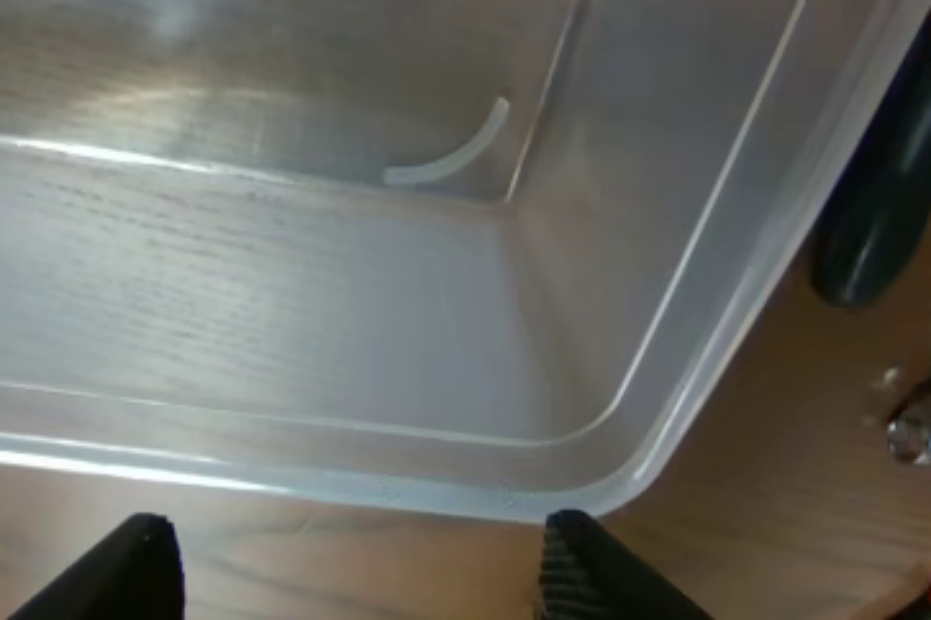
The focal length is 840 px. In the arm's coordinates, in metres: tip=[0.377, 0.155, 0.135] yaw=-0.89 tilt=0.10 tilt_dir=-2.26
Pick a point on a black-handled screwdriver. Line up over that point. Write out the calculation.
Black-handled screwdriver: pixel (875, 216)
Going straight down, the gripper lands at: (339, 128)
Error right in the image ≈ 0.140 m
Error up in the image ≈ -0.017 m
Image right, in the arm's axes = (cos(yaw), sin(yaw)) = (cos(-0.89), sin(-0.89)) = (0.629, -0.777)
Image up, in the arm's axes = (-sin(yaw), cos(yaw)) = (0.777, 0.629)
Move = error right · image right + error up · image up = 0.140 · (0.629, -0.777) + (-0.017) · (0.777, 0.629) = (0.075, -0.119) m
Goal = tip + move = (0.377, 0.155) + (0.075, -0.119) = (0.452, 0.036) m
Distance to move = √(0.075² + (-0.119)²) = 0.141 m
Lined up before moving (within 0.02 m)? 0.141 ≥ 0.02, so no
